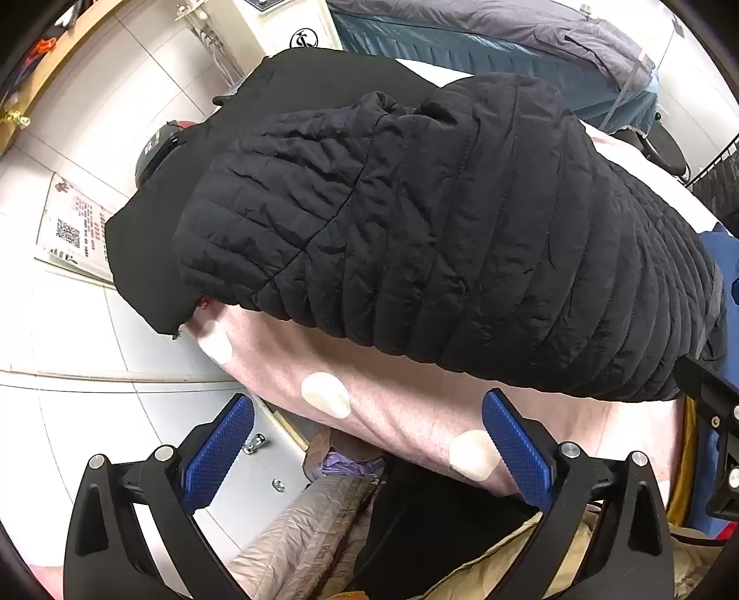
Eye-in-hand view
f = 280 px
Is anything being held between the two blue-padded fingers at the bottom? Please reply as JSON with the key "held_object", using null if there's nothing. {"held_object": null}
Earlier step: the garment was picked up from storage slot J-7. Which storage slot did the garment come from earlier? It came from storage slot J-7.
Say which is nearer to the lens: the point at (204, 477) or the black quilted jacket at pixel (439, 231). the point at (204, 477)
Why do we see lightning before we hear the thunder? Light travels much faster than sound, so the flash reaches us first.
Would you say the point at (339, 172) lies more than 8.8 centimetres from where the camera is? yes
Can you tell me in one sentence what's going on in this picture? A wide-angle view shows a gripper with blue-padded fingers open in front of a dark quilted garment lying on a spotted pink cloth in a white-tiled room.
Based on this photo, what's the distance between the point at (204, 477) and the point at (339, 172)? Give it in cm. 15.4 centimetres
how far is the black quilted jacket at pixel (439, 231) from the point at (341, 282) in real life
Give it in cm. 7.0 centimetres
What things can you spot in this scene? I can see a black quilted garment, a plain black cloth, a pink cloth with white spots, a printed sheet with a QR code, white floor tiles and gripper fingers with blue pads.
